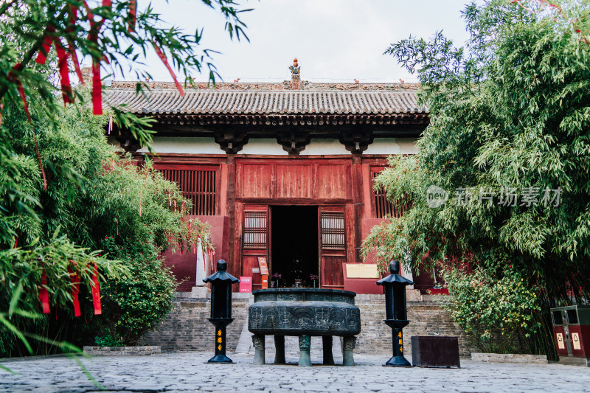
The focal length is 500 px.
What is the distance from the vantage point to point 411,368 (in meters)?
5.56

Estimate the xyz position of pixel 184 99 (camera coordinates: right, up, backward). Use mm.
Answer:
(-3045, 2650, -13711)

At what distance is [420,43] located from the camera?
830cm

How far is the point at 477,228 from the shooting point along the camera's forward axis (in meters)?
7.80

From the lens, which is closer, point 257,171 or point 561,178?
point 561,178

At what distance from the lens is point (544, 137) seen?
6.79 meters

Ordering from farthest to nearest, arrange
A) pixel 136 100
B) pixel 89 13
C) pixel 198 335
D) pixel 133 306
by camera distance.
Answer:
pixel 136 100, pixel 198 335, pixel 133 306, pixel 89 13

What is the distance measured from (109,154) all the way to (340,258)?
5809 mm

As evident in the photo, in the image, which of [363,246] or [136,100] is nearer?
[363,246]

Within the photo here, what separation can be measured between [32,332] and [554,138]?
7.68 metres

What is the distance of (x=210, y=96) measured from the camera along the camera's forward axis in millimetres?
14188

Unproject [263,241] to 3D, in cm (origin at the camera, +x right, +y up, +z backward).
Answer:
(-72, -104, -1151)

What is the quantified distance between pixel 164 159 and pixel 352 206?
15.1 ft

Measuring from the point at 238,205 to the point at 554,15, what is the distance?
7.36m

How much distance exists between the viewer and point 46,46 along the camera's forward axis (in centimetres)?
283

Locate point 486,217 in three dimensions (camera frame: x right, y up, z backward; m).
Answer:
(2.83, -0.31, -7.40)

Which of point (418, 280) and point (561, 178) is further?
point (418, 280)

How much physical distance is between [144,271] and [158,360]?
1.82 metres

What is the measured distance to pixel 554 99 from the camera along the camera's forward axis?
22.0 feet

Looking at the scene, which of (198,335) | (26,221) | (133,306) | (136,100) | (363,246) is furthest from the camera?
(136,100)

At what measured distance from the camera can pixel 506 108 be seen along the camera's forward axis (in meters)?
7.31

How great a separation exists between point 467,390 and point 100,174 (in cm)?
603

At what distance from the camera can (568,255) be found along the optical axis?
7230 mm
